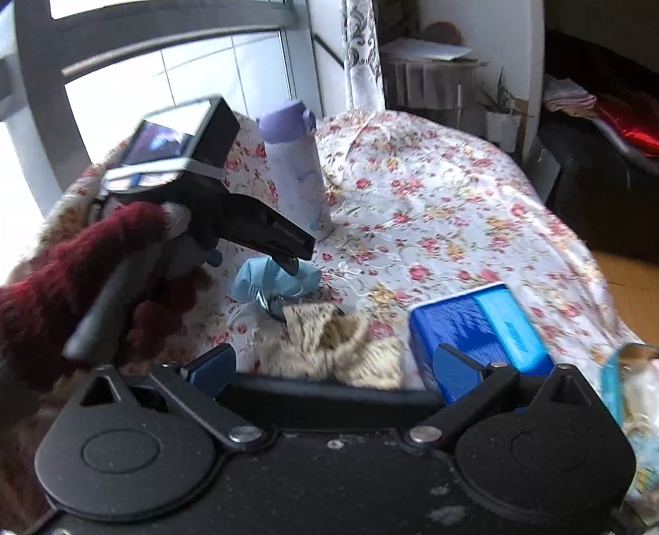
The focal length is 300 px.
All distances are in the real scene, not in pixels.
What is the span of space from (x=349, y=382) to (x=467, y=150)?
55.9 centimetres

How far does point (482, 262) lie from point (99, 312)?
36.1 centimetres

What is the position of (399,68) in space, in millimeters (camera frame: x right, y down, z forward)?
(167, -545, 685)

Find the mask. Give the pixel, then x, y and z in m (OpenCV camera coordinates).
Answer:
(264, 280), at (-0.070, 0.009, 0.290)

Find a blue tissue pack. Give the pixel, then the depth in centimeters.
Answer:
(478,325), 20.6 centimeters

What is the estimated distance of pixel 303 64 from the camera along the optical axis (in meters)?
1.061

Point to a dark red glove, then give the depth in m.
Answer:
[82,280], 0.119 m

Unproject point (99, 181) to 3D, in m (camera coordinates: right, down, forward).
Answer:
(-0.232, -0.087, 0.224)

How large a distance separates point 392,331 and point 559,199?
0.829 m

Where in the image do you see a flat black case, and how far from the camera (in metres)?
(329, 398), 0.182 metres

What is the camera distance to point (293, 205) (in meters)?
0.365

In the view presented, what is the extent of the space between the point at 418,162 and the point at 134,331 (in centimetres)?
46.9

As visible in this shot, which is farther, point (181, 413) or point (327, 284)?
point (327, 284)

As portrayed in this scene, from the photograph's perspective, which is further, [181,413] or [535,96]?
[535,96]

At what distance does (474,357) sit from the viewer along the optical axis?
0.618 ft

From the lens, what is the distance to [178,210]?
15.4 centimetres

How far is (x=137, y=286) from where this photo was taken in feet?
0.474

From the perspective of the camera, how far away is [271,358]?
201 mm

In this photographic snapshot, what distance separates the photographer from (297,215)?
37.5cm

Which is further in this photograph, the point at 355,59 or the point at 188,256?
the point at 355,59

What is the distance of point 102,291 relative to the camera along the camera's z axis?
0.128 metres
